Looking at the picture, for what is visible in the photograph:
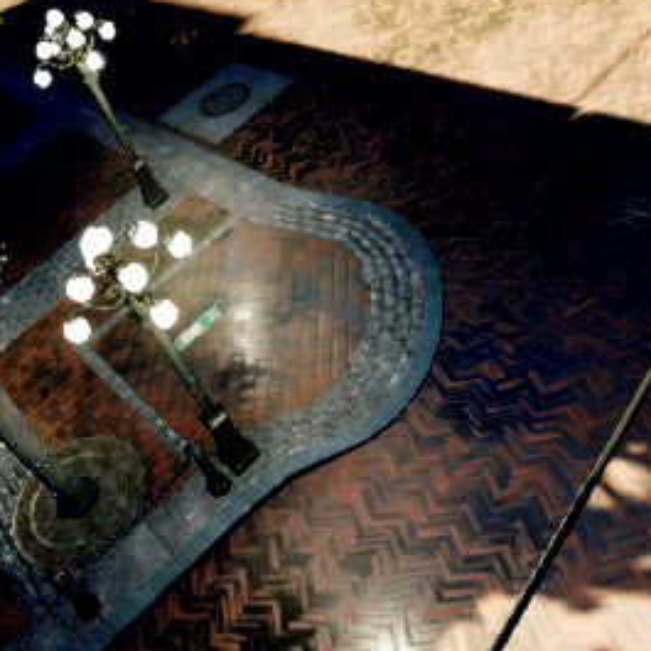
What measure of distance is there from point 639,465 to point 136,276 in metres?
5.09

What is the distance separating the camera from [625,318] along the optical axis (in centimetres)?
938

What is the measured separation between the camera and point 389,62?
1415 cm

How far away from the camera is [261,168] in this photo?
1319cm

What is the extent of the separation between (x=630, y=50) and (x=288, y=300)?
635cm

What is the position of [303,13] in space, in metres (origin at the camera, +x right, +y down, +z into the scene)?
(-0.55, -6.60, 16.41)

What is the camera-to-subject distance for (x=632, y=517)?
7.93 m

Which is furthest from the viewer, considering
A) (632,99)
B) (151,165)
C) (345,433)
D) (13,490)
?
(151,165)

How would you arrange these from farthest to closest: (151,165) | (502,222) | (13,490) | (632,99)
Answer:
1. (151,165)
2. (632,99)
3. (502,222)
4. (13,490)

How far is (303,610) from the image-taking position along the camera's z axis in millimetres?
8043

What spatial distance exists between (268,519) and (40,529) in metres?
2.90

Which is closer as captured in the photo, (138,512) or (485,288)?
(138,512)

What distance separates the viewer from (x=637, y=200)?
10.5m

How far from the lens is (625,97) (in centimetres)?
1177

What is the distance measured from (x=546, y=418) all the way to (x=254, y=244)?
492 cm

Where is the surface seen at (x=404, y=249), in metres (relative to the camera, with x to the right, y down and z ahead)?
(0.96, -1.05, 10.92)

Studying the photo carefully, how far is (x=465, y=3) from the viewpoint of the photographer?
1467 centimetres

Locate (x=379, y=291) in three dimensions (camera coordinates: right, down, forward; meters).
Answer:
(0.61, -0.47, 10.54)

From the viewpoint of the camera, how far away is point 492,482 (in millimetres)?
8465

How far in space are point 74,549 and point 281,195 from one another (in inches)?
242

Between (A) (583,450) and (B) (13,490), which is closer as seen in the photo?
(A) (583,450)

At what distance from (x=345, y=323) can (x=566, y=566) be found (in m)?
3.88

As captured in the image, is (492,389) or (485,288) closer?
(492,389)
